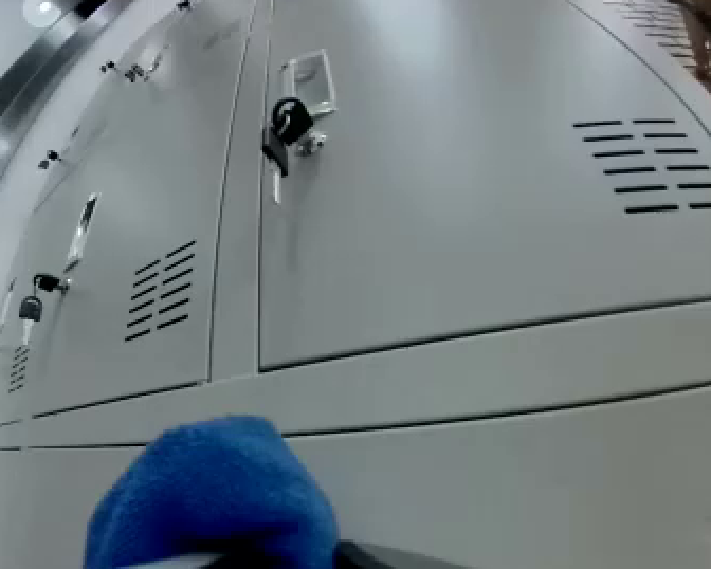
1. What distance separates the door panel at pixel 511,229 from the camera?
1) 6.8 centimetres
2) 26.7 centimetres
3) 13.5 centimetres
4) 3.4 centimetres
3
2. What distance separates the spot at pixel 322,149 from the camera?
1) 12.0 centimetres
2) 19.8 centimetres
2
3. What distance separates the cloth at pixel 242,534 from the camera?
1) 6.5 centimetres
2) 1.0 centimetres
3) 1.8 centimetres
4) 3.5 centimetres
1
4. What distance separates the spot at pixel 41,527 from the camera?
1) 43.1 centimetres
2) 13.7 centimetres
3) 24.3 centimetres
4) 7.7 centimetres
2
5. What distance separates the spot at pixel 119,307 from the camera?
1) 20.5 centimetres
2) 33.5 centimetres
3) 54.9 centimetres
1
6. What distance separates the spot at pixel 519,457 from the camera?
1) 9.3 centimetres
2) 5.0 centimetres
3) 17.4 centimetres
1
